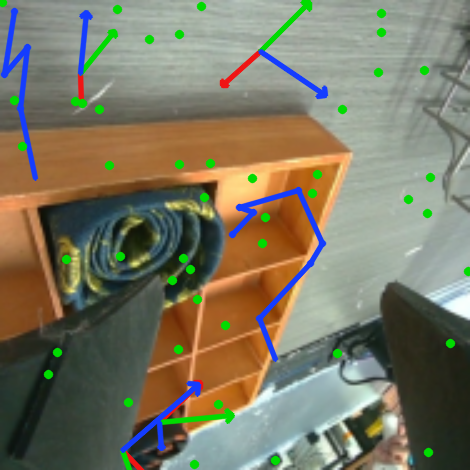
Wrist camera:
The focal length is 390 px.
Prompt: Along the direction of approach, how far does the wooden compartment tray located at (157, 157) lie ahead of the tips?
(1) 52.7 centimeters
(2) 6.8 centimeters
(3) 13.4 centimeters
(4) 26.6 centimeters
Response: 2

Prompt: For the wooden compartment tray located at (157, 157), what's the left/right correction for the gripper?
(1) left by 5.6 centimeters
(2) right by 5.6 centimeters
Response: 1

